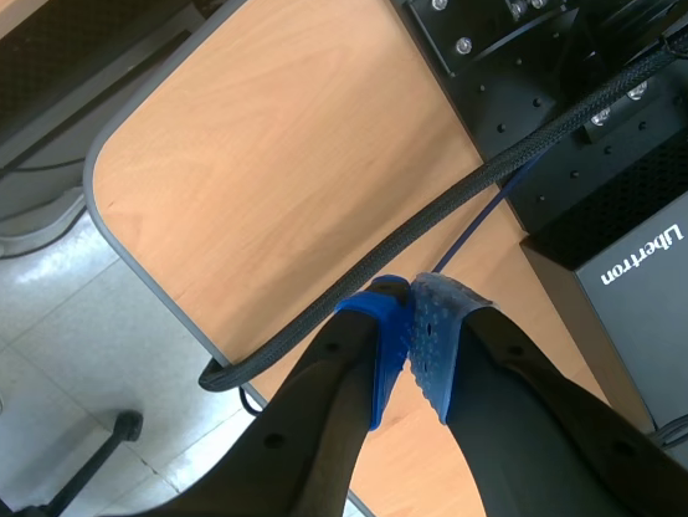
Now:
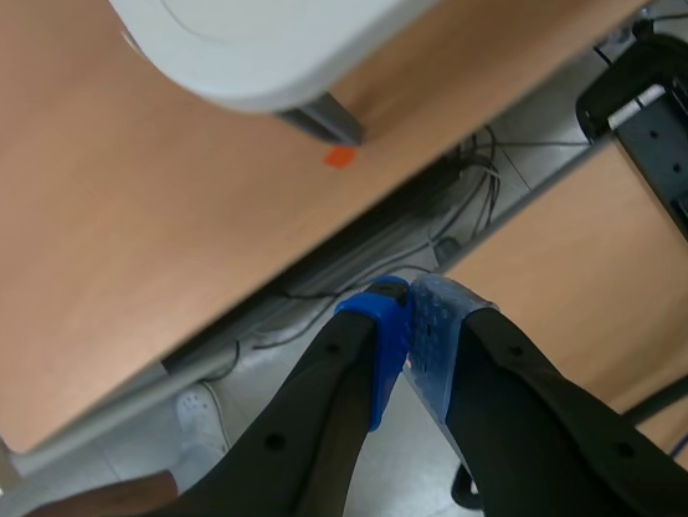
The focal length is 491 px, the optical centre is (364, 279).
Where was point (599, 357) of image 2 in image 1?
[339, 198]
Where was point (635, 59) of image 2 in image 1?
out of view
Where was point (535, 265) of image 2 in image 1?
[256, 88]
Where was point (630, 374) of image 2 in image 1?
[373, 215]
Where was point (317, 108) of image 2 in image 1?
out of view
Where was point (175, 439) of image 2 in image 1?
out of view
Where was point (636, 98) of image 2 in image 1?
out of view
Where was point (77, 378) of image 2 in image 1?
out of view
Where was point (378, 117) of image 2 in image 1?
out of view
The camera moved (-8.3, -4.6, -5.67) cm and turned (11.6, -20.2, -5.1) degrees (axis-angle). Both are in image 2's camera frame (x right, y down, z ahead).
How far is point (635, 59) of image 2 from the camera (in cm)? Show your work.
Same point in image 1: out of view, so can't triangulate
Depth ≈ 38.8 cm
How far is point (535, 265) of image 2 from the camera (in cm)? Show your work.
Same point in image 1: (256, 88)
Lens distortion: small
Without the rotation = (256, 88) rotated by (-11.6, 20.2, 5.1) degrees = (445, 197)
Shift in x = 445 − 535 = -90 px
Pixels from centre = 445 − 364 = 81 px
Depth = (focal length × move right − pixels from centre × move ahead) / shift = (491 × (-8.3) − 81 × (-5.67)) / (-90) = (-4075.3 − (-459.27)) / (-90) = -3616.03 / (-90) = 40.2 cm
